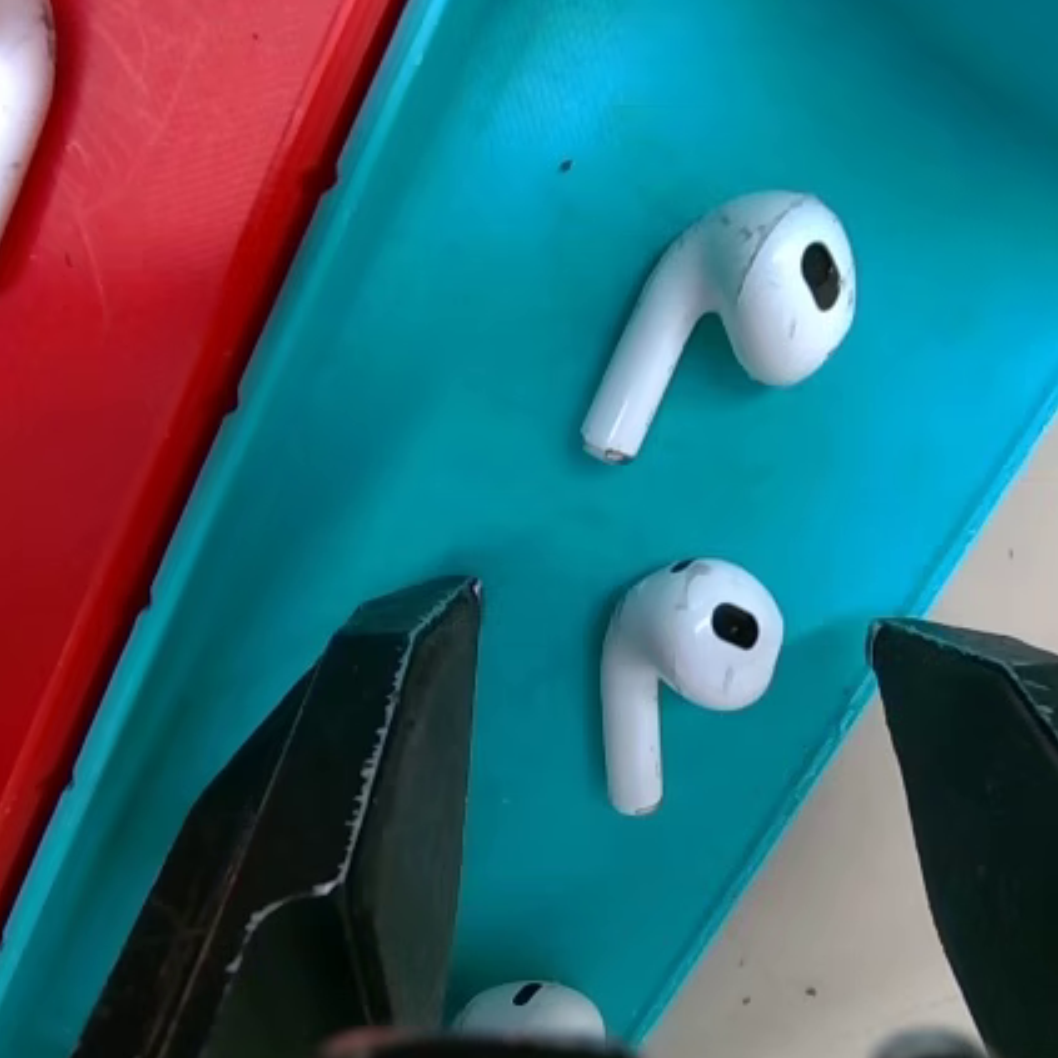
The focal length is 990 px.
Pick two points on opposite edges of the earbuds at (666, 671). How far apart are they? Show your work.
Actual size ≈ 2.4 cm
Edge pixels: (602, 741), (754, 578)
Size in pixels = √((754 − 602)² + (741 − 578)²) = 223 px
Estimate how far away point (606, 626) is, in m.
0.104
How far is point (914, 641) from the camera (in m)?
0.103
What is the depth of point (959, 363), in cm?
10.2
